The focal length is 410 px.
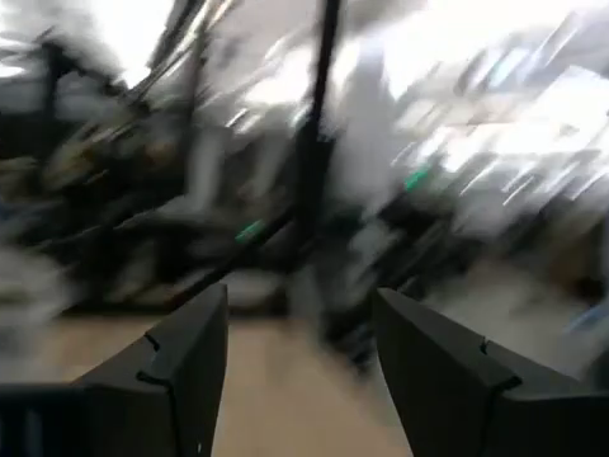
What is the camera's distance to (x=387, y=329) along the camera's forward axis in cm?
9.7

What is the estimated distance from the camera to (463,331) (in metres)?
0.082

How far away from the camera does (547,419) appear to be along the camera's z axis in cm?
5.3

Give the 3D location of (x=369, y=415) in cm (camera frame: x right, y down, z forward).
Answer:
(7.5, 21.7, 47.9)

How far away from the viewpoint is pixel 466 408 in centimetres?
6.8

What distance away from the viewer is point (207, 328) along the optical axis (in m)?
0.078

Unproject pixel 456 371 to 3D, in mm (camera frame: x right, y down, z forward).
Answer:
(25, 24, 71)

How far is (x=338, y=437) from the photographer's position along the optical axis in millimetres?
427

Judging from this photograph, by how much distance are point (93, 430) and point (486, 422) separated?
0.056m

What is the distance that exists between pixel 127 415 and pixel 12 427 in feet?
0.037

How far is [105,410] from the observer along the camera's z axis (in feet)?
0.122

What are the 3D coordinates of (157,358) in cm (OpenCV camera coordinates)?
(-2.4, 2.1, 6.4)

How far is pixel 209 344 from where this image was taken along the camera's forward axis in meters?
0.079

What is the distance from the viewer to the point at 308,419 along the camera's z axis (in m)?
0.442
